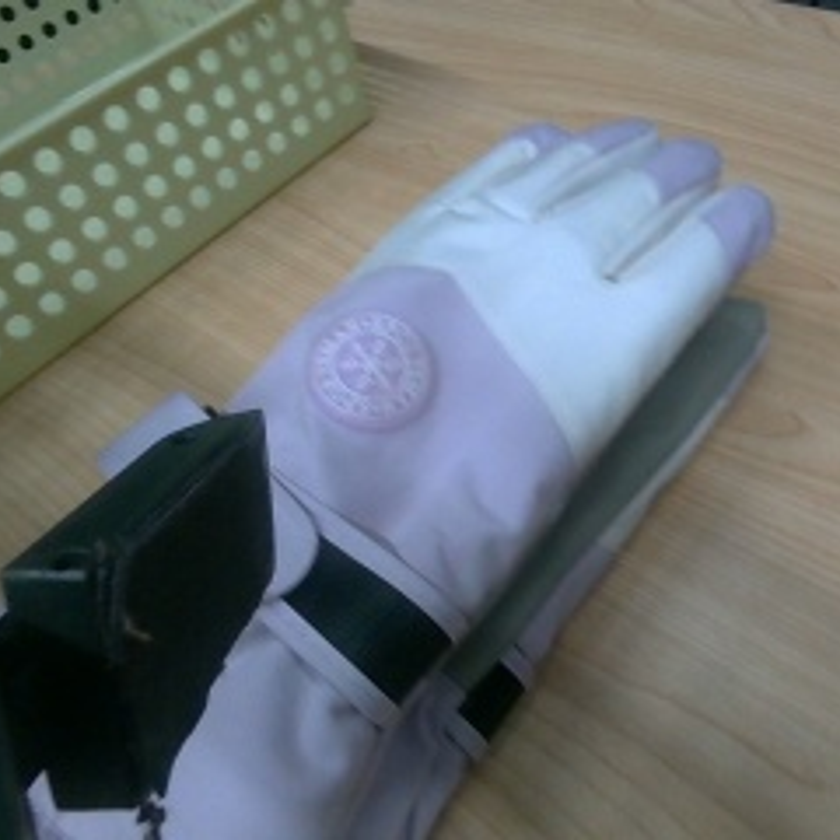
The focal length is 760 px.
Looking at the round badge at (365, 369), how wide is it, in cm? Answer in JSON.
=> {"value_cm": 2.7}
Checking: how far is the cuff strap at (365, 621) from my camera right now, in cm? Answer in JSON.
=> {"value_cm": 14.4}
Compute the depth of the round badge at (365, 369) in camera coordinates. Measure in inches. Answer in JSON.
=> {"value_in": 6.9}
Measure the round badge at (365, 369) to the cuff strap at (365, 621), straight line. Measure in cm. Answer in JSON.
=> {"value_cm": 5.9}
